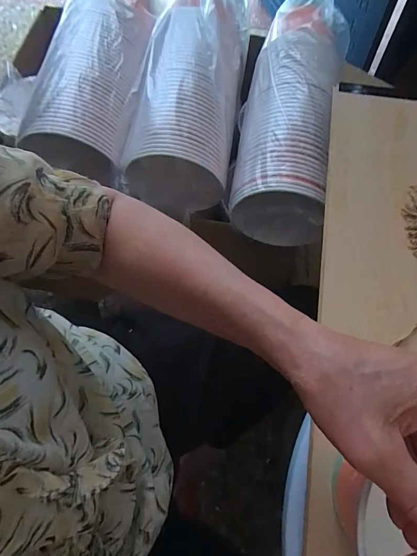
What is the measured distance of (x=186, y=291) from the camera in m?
0.255

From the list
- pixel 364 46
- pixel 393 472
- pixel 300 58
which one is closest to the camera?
pixel 393 472

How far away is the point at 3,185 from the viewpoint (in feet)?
0.756

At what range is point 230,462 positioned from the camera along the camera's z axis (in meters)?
0.942

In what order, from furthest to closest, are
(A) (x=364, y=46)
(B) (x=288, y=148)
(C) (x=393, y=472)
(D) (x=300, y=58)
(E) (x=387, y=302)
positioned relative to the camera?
1. (A) (x=364, y=46)
2. (D) (x=300, y=58)
3. (B) (x=288, y=148)
4. (E) (x=387, y=302)
5. (C) (x=393, y=472)

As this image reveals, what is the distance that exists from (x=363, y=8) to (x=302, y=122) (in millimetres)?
924

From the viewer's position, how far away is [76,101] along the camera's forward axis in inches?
23.05

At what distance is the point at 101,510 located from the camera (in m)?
0.319

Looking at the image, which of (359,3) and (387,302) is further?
(359,3)

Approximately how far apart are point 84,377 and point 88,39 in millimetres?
594

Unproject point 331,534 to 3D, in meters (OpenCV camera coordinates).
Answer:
(0.116, 0.239, 0.316)

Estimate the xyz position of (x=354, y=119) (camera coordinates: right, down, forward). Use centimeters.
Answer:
(20.3, -21.8, 46.5)

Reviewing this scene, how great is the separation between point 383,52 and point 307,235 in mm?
910

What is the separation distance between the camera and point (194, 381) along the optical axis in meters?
0.510

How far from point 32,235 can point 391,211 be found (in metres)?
0.399

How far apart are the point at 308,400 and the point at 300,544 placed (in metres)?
0.243

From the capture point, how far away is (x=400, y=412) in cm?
17.0

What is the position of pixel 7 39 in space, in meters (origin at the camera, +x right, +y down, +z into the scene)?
(-0.844, -1.015, 1.578)

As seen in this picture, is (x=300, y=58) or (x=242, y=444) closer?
(x=300, y=58)

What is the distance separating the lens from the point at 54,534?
0.257m

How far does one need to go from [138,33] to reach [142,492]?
0.738 metres

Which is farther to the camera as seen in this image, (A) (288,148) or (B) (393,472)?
(A) (288,148)

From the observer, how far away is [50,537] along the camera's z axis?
253 millimetres
